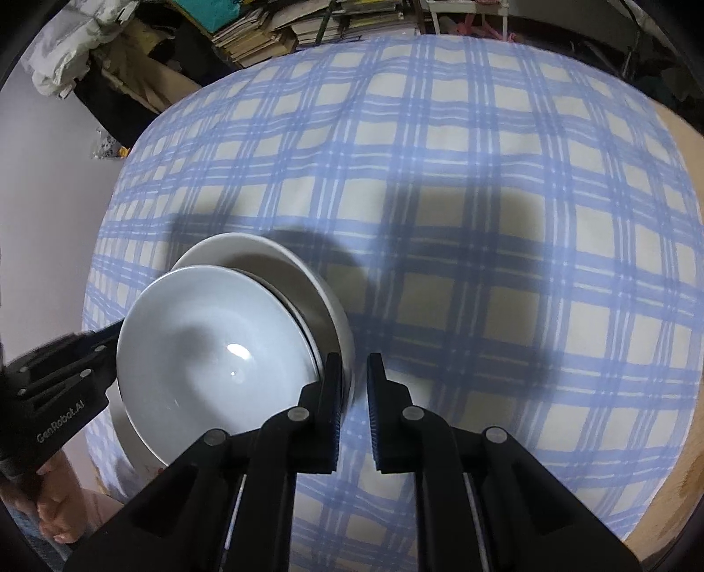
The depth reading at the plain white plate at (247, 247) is 5.2 inches.
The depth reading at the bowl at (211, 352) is 5.6 inches.
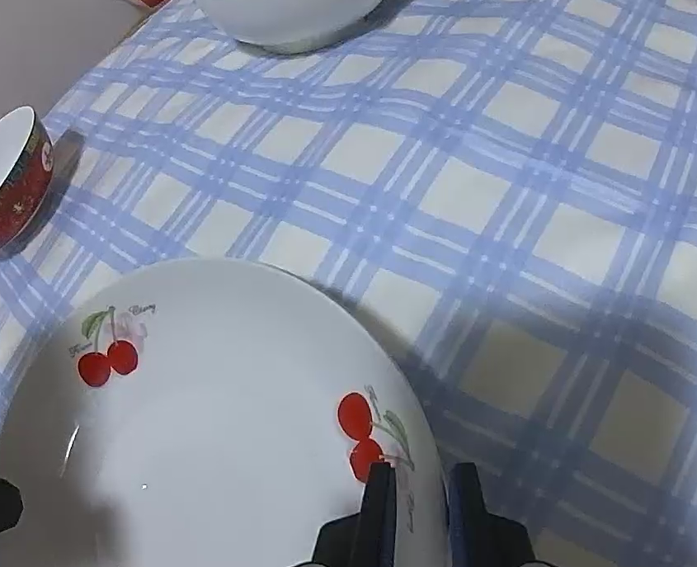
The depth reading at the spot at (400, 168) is 8.5 inches.
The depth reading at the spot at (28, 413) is 7.0 inches.
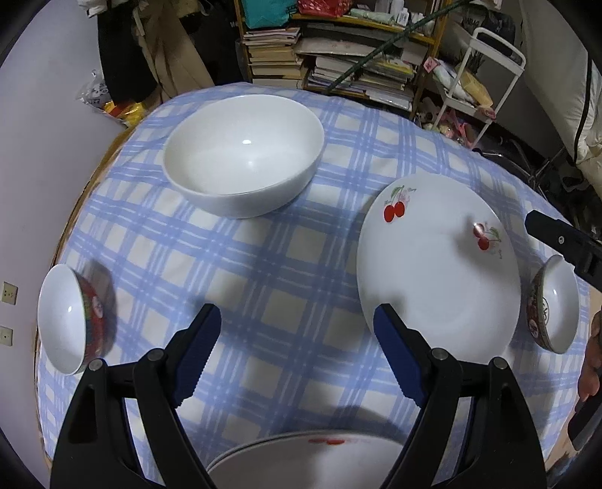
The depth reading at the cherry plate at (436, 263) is 7.4 inches.
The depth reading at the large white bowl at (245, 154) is 8.8 inches.
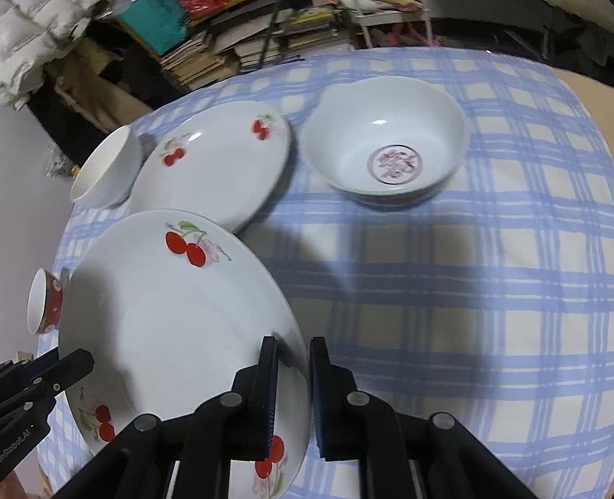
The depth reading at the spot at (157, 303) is 6.0 inches.
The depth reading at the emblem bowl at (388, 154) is 8.3 inches.
